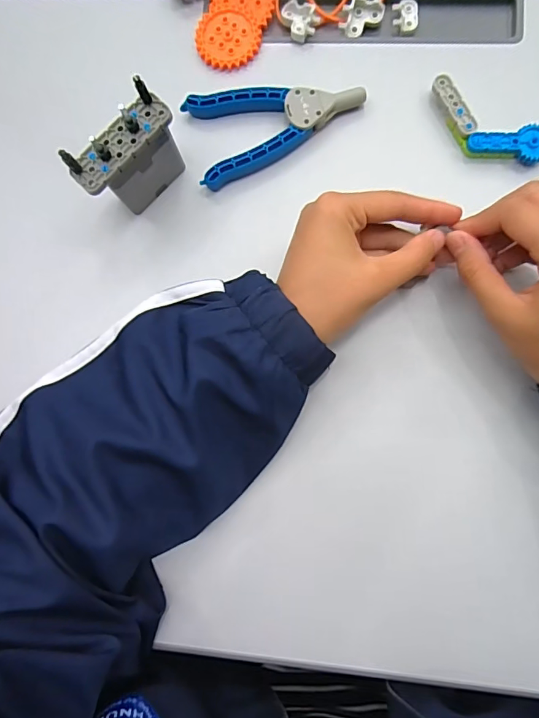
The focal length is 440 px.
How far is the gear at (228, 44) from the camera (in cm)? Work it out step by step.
Opposite edges: (194, 40), (261, 40)
Actual size across the line of sight ≈ 5.1 cm
Apparent size = 261 − 194 = 67 px
Depth = focal length × actual size ÷ apparent size = 440 × 5.1 ÷ 67 = 33.5 cm
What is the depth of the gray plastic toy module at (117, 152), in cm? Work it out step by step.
Opposite edges: (169, 108), (86, 192)
Actual size across the line of sight ≈ 8.1 cm
Apparent size = √((169 − 86)² + (192 − 108)²) = 118 px
Depth = focal length × actual size ÷ apparent size = 440 × 8.1 ÷ 118 = 30.2 cm
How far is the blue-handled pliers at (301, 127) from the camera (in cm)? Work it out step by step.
Opposite edges: (201, 184), (365, 90)
Actual size across the line of sight ≈ 14.0 cm
Apparent size = √((365 − 201)² + (184 − 90)²) = 189 px
Depth = focal length × actual size ÷ apparent size = 440 × 14.0 ÷ 189 = 32.6 cm
